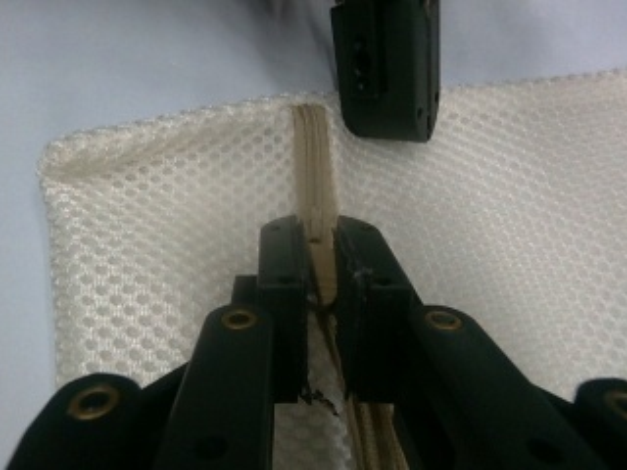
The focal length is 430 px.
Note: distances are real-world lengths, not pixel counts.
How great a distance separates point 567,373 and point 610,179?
7.0 centimetres

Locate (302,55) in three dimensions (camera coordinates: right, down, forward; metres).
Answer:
(-0.004, -0.060, 0.141)

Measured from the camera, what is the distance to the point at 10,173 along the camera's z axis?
0.360 ft

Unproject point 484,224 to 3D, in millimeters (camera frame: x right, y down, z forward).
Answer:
(50, -3, 131)

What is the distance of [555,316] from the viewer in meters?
0.13

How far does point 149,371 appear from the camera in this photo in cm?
8.6

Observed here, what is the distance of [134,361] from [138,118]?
0.07m

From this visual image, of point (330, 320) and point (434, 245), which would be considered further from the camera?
point (434, 245)

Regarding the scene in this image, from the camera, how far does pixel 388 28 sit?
4.24 inches

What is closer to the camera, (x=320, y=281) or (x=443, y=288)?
(x=320, y=281)

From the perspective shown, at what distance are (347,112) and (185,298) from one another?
69 millimetres

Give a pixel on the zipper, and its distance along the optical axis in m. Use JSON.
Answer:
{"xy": [310, 147], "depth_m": 0.117}

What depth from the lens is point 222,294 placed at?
0.10 m

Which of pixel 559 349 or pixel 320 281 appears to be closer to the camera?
pixel 320 281

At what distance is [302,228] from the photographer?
98 mm

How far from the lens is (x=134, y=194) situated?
0.11 m

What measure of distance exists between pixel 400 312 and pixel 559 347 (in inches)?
2.91

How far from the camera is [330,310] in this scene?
0.314 feet
